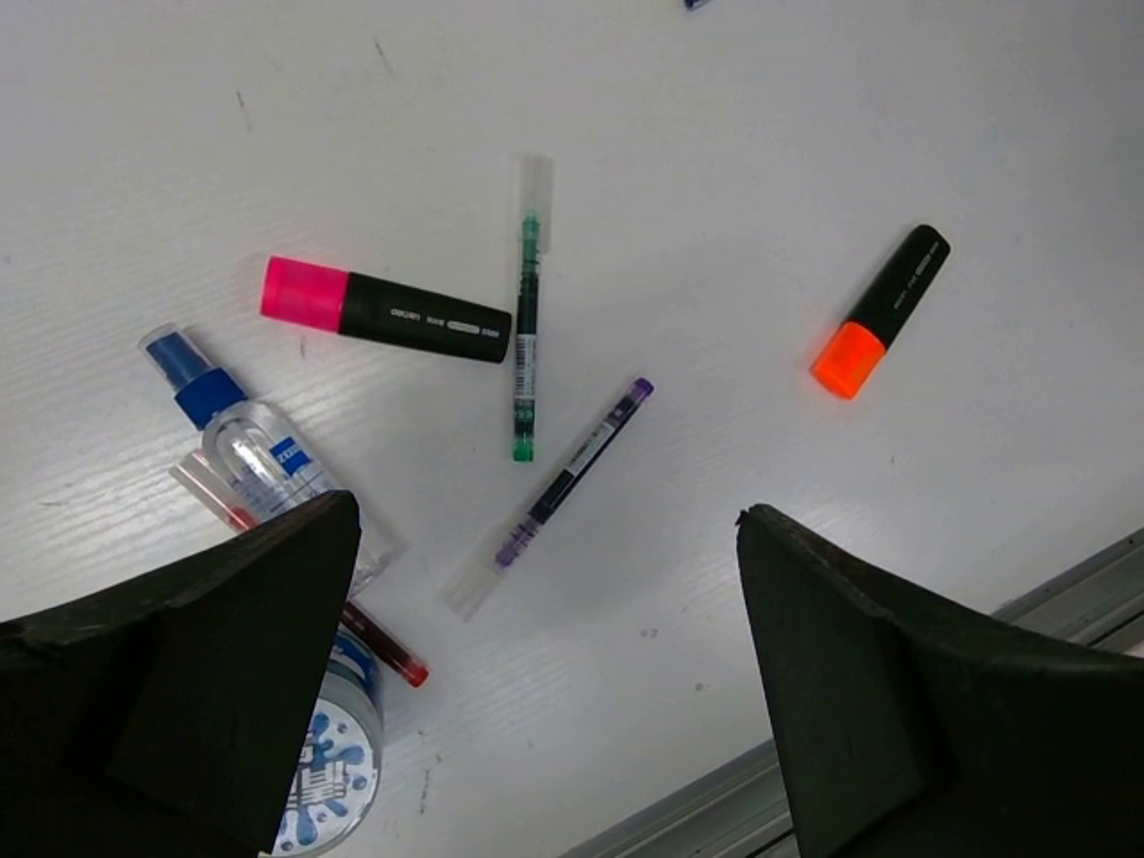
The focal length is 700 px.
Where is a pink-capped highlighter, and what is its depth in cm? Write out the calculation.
Location: (315, 295)
Edges: (265, 286), (508, 336)
Apparent size = sqrt((508 - 265)^2 + (336 - 286)^2) = 248 px
True size: about 10.3 cm
Depth = focal length * true size / apparent size = 700 * 10.3 / 248 = 29.1 cm
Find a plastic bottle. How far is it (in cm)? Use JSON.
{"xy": [252, 445], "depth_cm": 27.6}
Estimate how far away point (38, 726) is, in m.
0.063
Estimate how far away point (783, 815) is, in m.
0.373
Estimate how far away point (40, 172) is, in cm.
27.6
